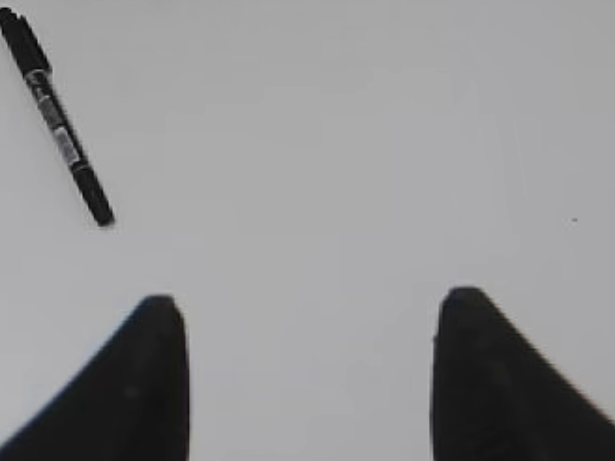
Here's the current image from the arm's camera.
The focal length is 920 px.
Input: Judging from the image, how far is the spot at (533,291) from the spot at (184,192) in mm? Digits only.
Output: 158
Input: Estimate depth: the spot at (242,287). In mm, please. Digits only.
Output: 386
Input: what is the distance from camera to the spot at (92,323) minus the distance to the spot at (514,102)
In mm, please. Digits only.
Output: -77
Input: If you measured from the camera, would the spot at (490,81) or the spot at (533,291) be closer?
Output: spot at (533,291)
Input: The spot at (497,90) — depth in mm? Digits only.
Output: 456
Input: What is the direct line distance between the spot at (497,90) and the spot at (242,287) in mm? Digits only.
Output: 169
